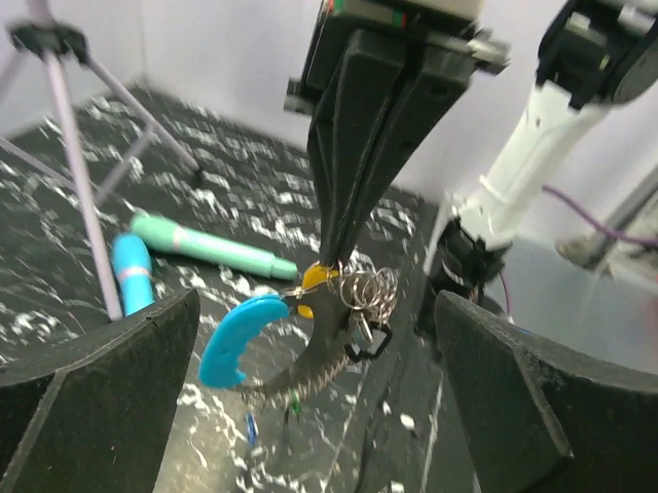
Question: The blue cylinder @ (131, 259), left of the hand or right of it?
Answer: left

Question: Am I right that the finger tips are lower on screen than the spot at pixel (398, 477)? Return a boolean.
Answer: false

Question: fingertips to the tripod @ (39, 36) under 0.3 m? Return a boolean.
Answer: false

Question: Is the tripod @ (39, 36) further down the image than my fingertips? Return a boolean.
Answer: false

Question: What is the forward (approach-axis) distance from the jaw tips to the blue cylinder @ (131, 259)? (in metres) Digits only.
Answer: 0.231

